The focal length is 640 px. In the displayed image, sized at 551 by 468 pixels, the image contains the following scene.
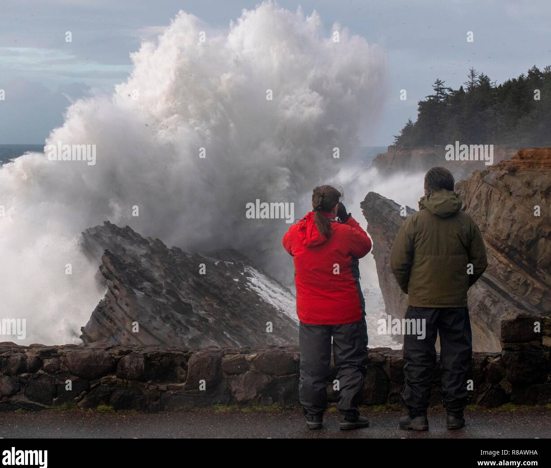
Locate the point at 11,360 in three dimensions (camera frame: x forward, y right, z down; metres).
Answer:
(5.40, -2.25, 1.08)

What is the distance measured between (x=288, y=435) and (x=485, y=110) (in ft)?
198

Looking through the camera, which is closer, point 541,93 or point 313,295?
point 313,295

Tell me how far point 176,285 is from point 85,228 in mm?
9766

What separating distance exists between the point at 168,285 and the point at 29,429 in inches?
549

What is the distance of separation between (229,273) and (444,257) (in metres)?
20.6

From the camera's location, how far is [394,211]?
2668cm

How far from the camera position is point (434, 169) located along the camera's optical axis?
4.83 metres

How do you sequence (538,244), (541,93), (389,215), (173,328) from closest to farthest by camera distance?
(173,328), (538,244), (389,215), (541,93)

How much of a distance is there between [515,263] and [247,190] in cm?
2072

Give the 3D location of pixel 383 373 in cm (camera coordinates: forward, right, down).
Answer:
(532, 90, 116)

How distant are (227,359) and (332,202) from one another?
5.34 ft

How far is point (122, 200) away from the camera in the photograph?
32.2 m

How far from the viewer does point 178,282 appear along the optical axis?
65.2ft

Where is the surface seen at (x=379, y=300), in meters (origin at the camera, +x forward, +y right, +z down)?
(34.34, 5.60, 3.57)

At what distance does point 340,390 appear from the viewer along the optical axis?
15.9ft

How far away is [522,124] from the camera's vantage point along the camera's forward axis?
161 ft

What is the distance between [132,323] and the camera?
15282 mm

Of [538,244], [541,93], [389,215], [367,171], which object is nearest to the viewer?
[538,244]

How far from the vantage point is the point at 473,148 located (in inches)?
2143

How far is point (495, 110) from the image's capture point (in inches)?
2242

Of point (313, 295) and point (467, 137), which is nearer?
point (313, 295)

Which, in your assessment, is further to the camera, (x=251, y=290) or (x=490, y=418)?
(x=251, y=290)
